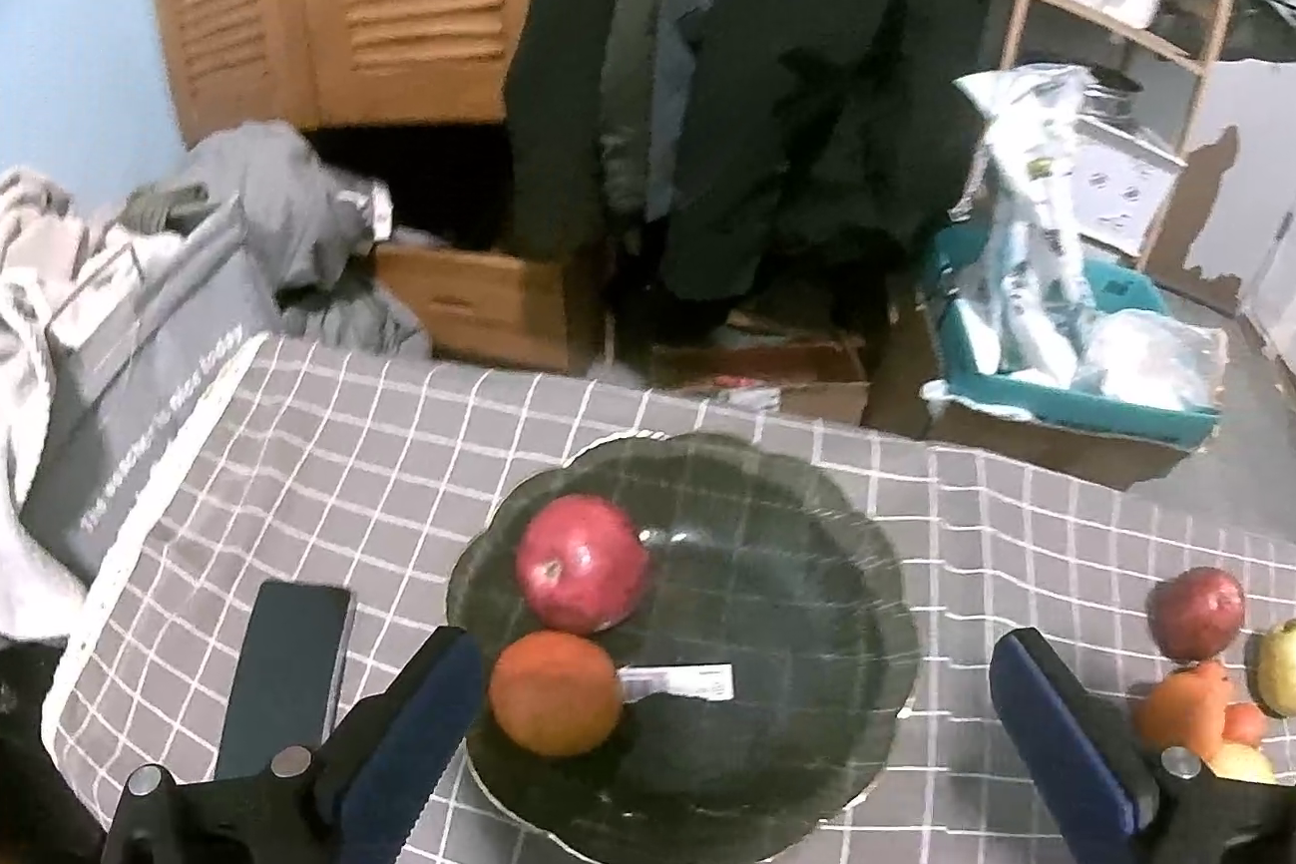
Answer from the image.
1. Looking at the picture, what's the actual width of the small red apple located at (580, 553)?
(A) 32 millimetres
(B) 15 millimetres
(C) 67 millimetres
C
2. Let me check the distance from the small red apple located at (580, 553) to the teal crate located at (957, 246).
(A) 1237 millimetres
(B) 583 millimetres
B
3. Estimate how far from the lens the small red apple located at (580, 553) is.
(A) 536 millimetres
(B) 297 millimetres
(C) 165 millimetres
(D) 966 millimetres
B
